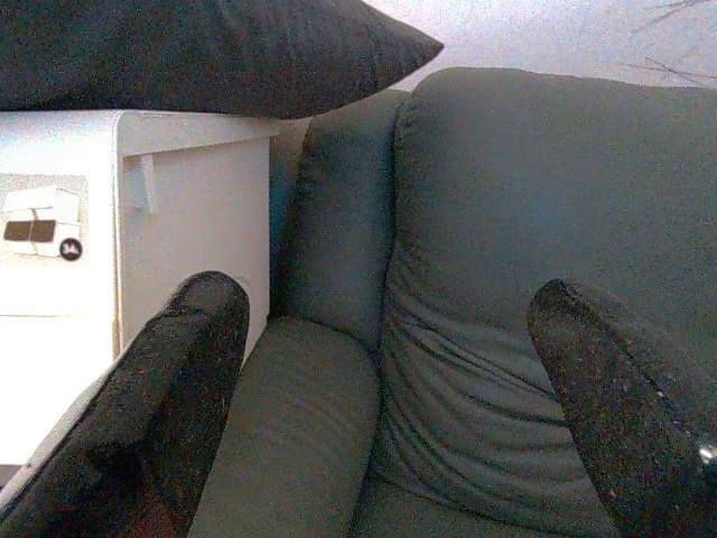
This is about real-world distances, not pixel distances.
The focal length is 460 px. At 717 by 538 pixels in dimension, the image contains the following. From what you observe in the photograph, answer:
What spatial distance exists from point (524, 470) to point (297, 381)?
27.8cm

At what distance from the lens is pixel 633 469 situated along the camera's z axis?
64 mm

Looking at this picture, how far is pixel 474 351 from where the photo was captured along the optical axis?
0.54m

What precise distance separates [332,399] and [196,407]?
0.45 metres

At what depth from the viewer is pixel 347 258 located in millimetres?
615

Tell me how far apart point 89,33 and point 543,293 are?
25.2 centimetres

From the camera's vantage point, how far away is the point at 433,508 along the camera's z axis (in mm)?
526

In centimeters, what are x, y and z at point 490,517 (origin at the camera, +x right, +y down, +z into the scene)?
(14.3, 28.6, 51.7)

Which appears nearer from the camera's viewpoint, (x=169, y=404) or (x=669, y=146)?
(x=169, y=404)

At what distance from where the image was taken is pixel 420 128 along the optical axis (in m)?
0.57

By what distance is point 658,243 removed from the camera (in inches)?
19.91

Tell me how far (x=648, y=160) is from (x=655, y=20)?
0.34 m

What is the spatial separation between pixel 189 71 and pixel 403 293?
37.2 centimetres

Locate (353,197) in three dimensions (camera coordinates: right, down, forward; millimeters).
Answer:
(-17, -97, 613)

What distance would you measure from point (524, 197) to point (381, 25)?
0.24m

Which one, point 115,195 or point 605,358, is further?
point 115,195

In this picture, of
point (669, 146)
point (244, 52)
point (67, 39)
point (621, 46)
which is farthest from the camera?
point (621, 46)

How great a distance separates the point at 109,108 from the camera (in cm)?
26.7

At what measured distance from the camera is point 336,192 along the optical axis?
2.030 ft

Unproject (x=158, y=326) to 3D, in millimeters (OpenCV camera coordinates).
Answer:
(-34, 9, 73)

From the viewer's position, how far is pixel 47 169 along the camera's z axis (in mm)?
226

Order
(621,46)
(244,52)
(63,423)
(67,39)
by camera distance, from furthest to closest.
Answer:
(621,46), (244,52), (67,39), (63,423)

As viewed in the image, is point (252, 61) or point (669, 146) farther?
point (669, 146)
